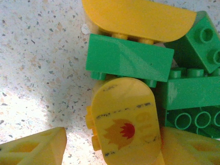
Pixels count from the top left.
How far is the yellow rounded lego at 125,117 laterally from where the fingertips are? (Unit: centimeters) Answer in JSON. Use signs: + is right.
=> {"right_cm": 0.7}
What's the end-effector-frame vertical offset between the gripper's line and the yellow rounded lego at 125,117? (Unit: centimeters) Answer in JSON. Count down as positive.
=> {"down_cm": -2.0}
